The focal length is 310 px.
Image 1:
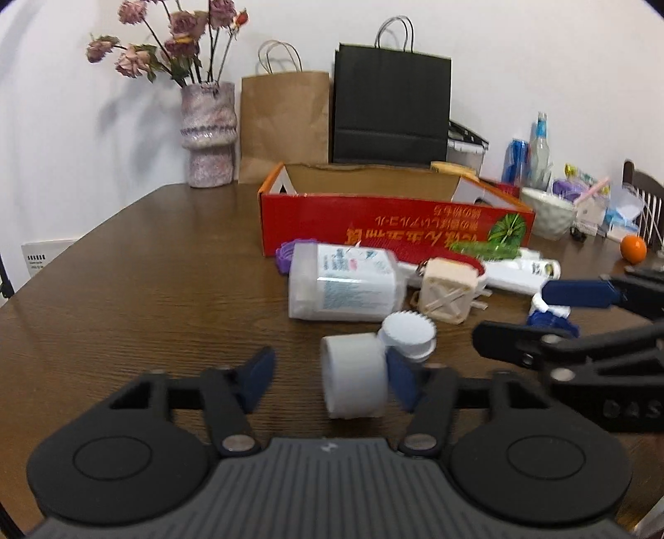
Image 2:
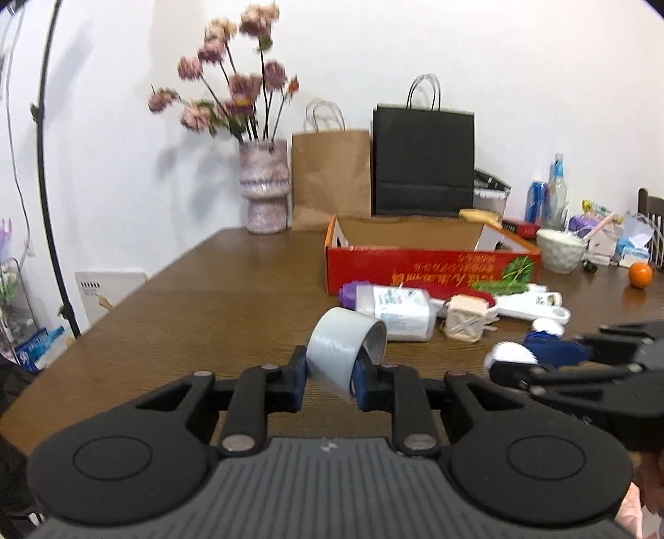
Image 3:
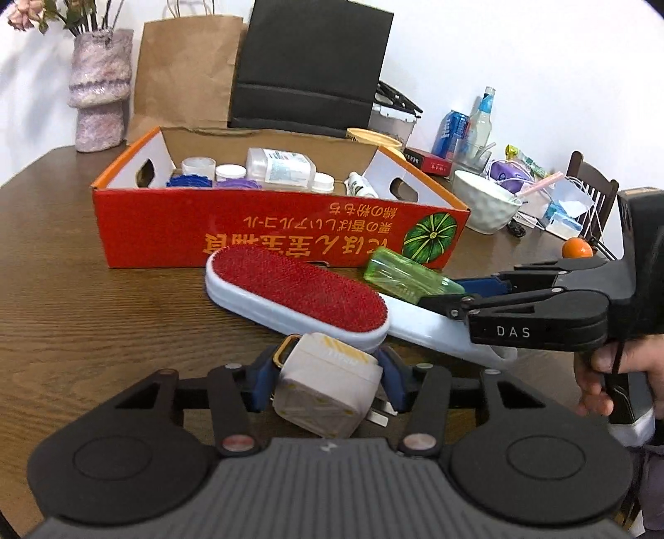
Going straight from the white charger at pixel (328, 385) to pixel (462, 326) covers 5.0 inches.
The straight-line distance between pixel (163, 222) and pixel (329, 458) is 7.9 inches.
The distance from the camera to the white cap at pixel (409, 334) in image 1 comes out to 8.0 inches.
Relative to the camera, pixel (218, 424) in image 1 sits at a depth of 2.6 inches.
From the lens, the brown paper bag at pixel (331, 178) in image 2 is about 30.4 inches away.
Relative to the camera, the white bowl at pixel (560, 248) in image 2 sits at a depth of 19.0 inches.
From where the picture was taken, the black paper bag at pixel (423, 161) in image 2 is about 27.6 inches away.
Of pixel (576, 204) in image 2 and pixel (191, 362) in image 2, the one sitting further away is pixel (576, 204) in image 2.
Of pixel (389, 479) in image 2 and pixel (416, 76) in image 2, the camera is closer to pixel (389, 479) in image 2.
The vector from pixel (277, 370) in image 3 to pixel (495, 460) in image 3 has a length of 3.8 inches.
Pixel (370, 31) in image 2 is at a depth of 26.2 inches.
